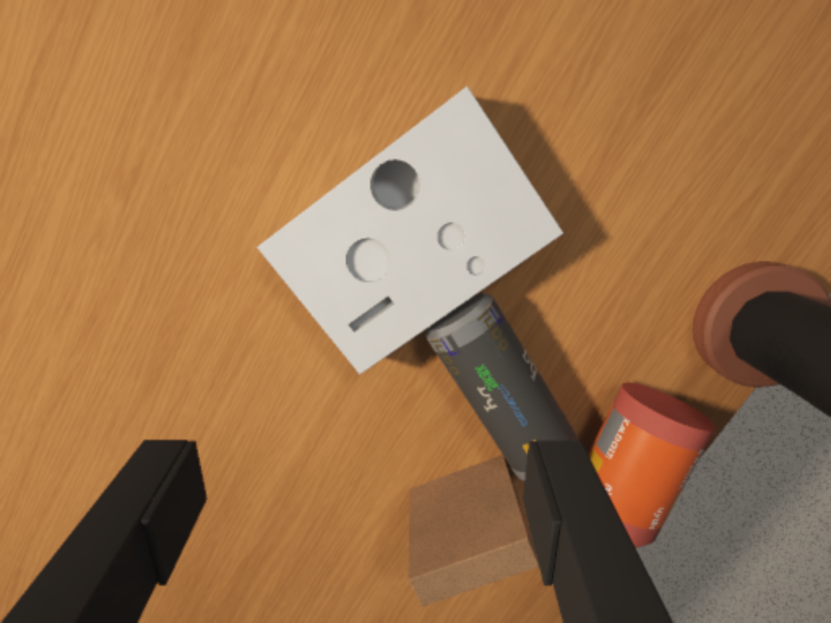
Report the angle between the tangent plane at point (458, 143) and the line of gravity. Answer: 90°
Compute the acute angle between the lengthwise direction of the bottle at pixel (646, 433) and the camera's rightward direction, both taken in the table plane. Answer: 71°
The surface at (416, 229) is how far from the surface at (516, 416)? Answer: 5.5 inches
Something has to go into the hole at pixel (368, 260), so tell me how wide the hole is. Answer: 1.1 inches
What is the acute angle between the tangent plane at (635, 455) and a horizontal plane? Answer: 39°
